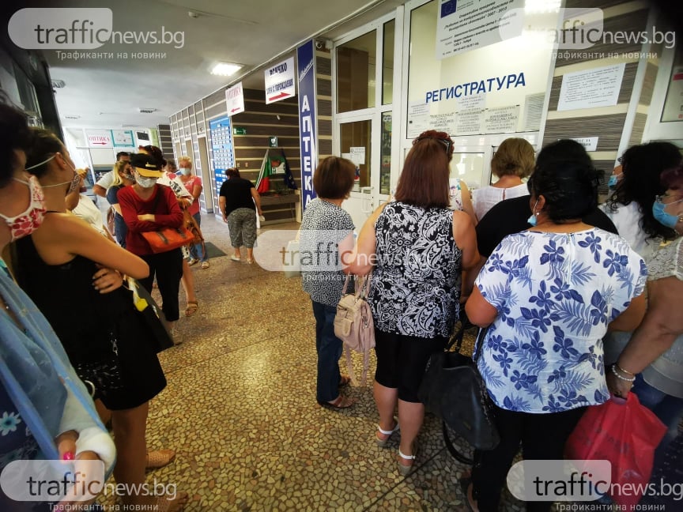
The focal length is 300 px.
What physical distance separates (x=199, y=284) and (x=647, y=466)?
165 inches

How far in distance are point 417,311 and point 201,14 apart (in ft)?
13.4

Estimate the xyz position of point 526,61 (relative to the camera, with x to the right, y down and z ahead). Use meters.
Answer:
(1.50, -1.59, 2.41)

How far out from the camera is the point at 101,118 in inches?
438

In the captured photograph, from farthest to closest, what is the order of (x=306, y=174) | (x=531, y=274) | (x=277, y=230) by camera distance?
(x=277, y=230), (x=306, y=174), (x=531, y=274)

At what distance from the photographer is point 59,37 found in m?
3.57

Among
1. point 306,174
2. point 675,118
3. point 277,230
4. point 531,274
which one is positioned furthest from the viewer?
point 277,230

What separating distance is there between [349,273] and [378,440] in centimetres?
101

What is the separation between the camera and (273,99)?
16.0 ft

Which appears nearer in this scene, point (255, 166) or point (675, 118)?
point (675, 118)

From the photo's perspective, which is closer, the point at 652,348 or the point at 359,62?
the point at 652,348

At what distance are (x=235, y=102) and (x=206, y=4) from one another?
261 centimetres

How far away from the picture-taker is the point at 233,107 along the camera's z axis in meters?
5.77

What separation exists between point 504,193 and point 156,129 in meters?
16.9

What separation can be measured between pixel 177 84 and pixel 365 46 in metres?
4.54

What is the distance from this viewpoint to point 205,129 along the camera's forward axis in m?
8.03

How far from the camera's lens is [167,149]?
45.5 feet

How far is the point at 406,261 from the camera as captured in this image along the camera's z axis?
1.28m

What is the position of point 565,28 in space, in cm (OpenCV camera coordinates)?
(153, -155, 201)

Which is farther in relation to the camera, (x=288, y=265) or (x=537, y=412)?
(x=288, y=265)

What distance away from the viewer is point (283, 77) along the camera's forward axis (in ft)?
15.1

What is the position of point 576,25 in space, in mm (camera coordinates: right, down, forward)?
(1559, -1528, 1960)

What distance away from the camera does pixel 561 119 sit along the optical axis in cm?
212
